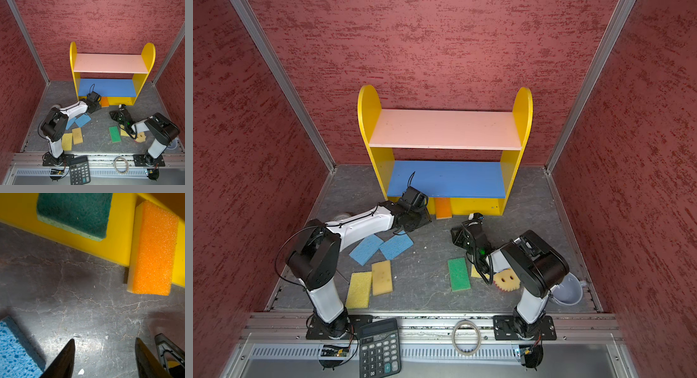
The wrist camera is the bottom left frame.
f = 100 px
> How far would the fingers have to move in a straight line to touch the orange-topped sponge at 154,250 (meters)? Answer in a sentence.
The distance from the fingertips to the orange-topped sponge at 154,250 is 0.132 metres.
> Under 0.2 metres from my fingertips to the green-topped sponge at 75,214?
yes
